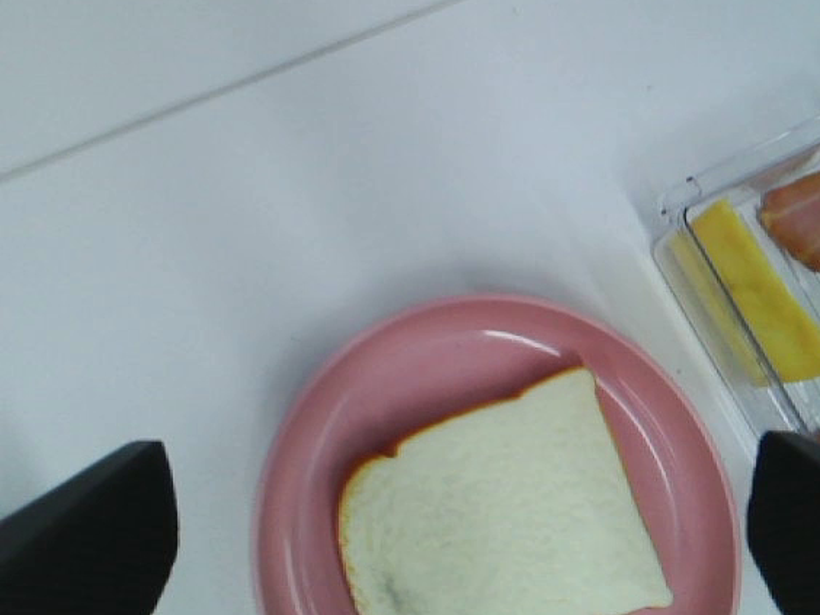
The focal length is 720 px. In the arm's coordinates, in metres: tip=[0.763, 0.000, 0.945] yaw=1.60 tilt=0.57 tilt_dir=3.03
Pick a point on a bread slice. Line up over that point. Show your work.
Bread slice: at (492, 537)
Going straight down, the gripper lands at: (411, 458)
Offset right in the image ≈ 0.035 m
Offset up in the image ≈ -0.032 m
Image right, in the arm's axes = (cos(yaw), sin(yaw)) = (cos(1.60), sin(1.60)) = (-0.029, 1.000)
Image up, in the arm's axes = (-sin(yaw), cos(yaw)) = (-1.000, -0.029)
Move = offset right × image right + offset up × image up = 0.035 × (-0.029, 1.000) + (-0.032) × (-1.000, -0.029) = (0.031, 0.036) m
Target = tip + move = (0.763, 0.000) + (0.031, 0.036) = (0.794, 0.036) m
Length of the move = √(0.031² + 0.036²) = 0.048 m
Lined up to begin with (within 0.02 m)? 0.048 ≥ 0.02, so no
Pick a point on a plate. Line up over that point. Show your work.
Plate: at (451, 355)
Going straight down, the gripper lands at: (411, 458)
Offset right in the image ≈ 0.018 m
Offset up in the image ≈ 0.047 m
Image right, in the arm's axes = (cos(yaw), sin(yaw)) = (cos(1.60), sin(1.60)) = (-0.029, 1.000)
Image up, in the arm's axes = (-sin(yaw), cos(yaw)) = (-1.000, -0.029)
Move = offset right × image right + offset up × image up = 0.018 × (-0.029, 1.000) + 0.047 × (-1.000, -0.029) = (-0.048, 0.017) m
Target = tip + move = (0.763, 0.000) + (-0.048, 0.017) = (0.715, 0.017) m
Length of the move = √((-0.048)² + 0.017²) = 0.051 m
Lined up to begin with (within 0.02 m)? 0.051 ≥ 0.02, so no
